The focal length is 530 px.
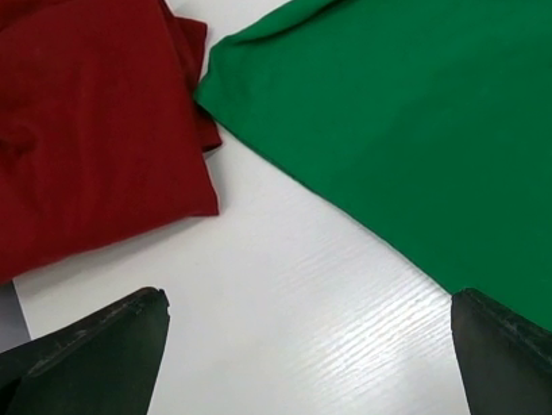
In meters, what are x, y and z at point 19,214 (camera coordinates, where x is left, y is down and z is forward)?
(0.181, 0.005, 0.391)

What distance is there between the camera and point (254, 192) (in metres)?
0.393

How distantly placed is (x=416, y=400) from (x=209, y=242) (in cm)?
18.4

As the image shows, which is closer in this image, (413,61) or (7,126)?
(413,61)

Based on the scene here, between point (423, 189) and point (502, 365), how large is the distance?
25.3 centimetres

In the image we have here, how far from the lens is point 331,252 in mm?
359

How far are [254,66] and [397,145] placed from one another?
0.132 m

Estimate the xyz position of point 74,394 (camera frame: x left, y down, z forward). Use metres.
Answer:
(0.037, 0.035, 0.099)

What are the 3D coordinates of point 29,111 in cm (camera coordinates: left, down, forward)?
(17.9, -6.9, 40.5)

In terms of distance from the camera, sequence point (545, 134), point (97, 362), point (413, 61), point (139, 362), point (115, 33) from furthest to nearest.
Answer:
point (115, 33) > point (413, 61) > point (545, 134) > point (139, 362) > point (97, 362)

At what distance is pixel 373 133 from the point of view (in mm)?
367

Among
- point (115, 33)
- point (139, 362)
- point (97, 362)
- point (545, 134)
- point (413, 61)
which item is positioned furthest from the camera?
point (115, 33)

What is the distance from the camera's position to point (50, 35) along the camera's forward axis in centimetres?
40.3

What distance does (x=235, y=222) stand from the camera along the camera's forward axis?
39.3 centimetres

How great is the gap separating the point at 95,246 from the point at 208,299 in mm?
90

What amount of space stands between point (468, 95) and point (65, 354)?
318 mm

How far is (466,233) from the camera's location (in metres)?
0.325

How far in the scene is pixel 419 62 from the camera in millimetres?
367

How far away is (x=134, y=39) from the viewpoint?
39.7cm

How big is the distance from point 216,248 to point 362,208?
11.3 centimetres

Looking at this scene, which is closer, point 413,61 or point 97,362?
point 97,362

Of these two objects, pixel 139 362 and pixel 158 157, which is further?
pixel 158 157

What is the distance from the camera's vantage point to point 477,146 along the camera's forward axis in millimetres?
337
